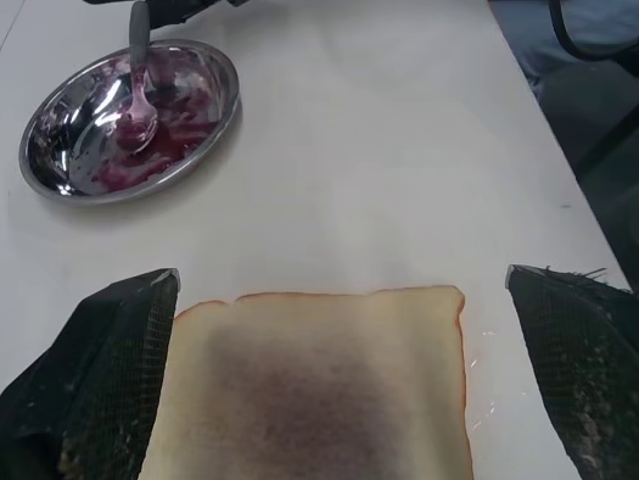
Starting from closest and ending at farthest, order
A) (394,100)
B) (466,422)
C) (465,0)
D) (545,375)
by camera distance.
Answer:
(545,375) < (466,422) < (394,100) < (465,0)

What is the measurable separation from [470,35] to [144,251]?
0.771 ft

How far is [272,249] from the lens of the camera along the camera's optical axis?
23.8 centimetres

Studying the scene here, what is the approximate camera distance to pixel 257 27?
349 mm

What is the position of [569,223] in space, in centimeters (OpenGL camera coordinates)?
(11.2, 0.7, -21.8)

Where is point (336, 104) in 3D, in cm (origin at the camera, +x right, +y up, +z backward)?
(1.0, 8.1, -28.9)

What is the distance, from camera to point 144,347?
0.079m

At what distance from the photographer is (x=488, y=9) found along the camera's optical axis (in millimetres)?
313

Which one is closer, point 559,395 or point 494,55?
point 559,395

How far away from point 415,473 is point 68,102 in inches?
11.61

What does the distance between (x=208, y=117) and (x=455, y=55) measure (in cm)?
15.5

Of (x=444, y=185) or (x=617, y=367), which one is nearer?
(x=617, y=367)

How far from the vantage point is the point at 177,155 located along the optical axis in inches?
11.10

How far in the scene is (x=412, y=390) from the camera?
18.1cm

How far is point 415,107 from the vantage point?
275 millimetres

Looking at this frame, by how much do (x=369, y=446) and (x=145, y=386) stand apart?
11.5cm

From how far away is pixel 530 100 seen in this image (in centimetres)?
26.3

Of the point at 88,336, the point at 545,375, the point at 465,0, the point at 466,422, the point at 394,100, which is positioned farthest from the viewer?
the point at 465,0

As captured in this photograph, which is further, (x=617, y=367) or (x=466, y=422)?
(x=466, y=422)

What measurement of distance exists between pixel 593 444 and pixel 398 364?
115mm

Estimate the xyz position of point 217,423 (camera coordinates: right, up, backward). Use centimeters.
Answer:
(-4.0, -7.1, -18.5)

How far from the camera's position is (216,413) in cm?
18.8

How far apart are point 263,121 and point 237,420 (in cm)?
17.8
